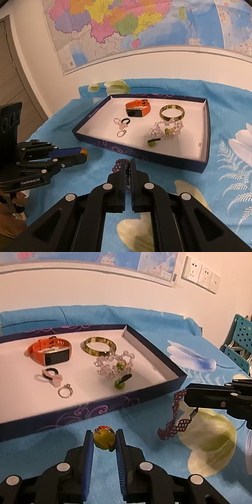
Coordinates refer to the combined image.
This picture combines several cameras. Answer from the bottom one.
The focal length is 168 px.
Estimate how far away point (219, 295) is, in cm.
51.5
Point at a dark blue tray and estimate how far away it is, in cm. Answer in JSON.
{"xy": [53, 422], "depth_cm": 16.5}
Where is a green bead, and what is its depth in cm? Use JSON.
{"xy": [119, 384], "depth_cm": 23.4}
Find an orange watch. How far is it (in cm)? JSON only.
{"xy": [50, 350], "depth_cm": 23.6}
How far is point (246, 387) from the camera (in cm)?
13.5
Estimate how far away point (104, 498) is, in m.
0.131
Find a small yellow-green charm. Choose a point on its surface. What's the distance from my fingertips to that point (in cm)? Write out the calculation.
Where the fingertips would meet: at (102, 435), depth ≈ 13.1 cm
Small yellow-green charm: at (103, 440), depth ≈ 12.3 cm
Ahead = object depth − fingertip depth = 12.3 − 13.1 = -0.8 cm
Right of the fingertips ≈ 0.1 cm
Down from the fingertips ≈ 0.2 cm
Total distance = √(ahead² + right² + down²) = √((-0.8)² + 0.1² + 0.2²) = 0.8 cm
